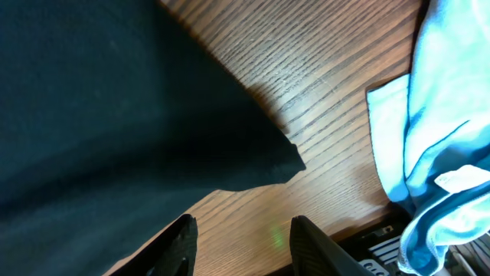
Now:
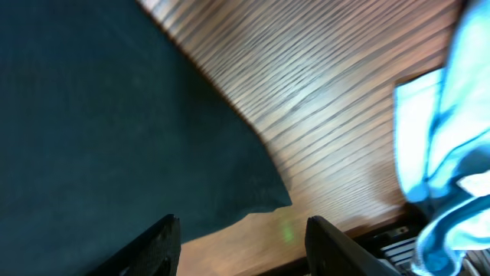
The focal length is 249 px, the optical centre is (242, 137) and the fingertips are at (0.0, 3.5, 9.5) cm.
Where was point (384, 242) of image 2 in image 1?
[372, 242]
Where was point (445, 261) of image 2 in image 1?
[429, 257]
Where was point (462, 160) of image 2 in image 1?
[435, 159]
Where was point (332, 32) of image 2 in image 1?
[303, 43]
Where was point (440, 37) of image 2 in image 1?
[402, 47]
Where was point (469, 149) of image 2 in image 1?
[441, 149]
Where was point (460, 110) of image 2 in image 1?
[428, 113]
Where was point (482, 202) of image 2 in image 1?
[458, 198]
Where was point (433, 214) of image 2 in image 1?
[415, 212]
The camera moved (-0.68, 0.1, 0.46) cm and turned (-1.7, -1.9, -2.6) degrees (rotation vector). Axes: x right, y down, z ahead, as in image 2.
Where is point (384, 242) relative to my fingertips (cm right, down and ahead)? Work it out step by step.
In image 1: (372, 242)
Lens distortion: small
Corrected for the turn = (372, 242) rotated by (1.7, 1.9, 2.6) degrees = (376, 241)
Disparity in x = 376 - 384 = -8 px, too small to triangulate
Depth by eye ≈ 25.6 cm
Right of the camera ≈ 14.8 cm
Down from the camera ≈ 11.0 cm
From the fingertips = (right, down, depth) - fingertips = (14.8, 11.0, 25.6) - (0.0, 3.5, 9.5) = (14.8, 7.5, 16.1) cm
Between the fingers? no
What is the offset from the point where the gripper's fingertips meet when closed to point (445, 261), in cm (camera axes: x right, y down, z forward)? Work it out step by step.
In image 1: (429, 257)
Lens distortion: small, but there's too little parallax to triangulate reliably
Depth by eye ≈ 21.5 cm
Right of the camera ≈ 17.7 cm
Down from the camera ≈ 10.8 cm
From the fingertips = (right, down, depth) - fingertips = (17.7, 10.8, 21.5) - (0.0, 3.5, 9.5) = (17.7, 7.3, 12.0) cm
Between the fingers? no
